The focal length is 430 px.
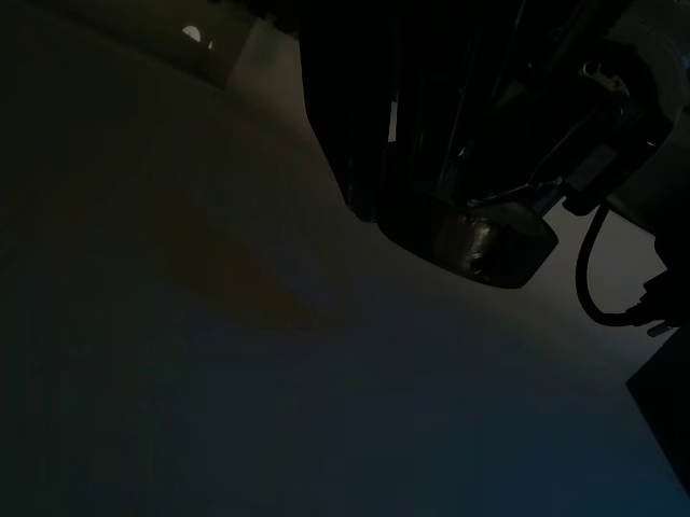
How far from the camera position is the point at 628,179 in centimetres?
13.3

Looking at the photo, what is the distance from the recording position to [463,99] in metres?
0.068
